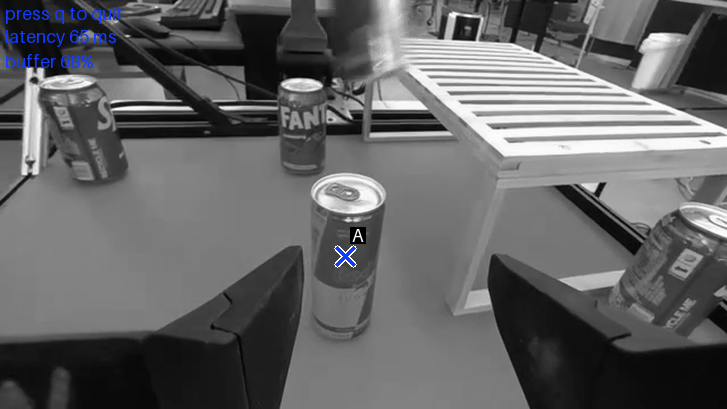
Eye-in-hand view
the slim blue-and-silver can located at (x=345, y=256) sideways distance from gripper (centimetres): 2.6 left
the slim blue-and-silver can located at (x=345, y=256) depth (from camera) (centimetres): 25.7
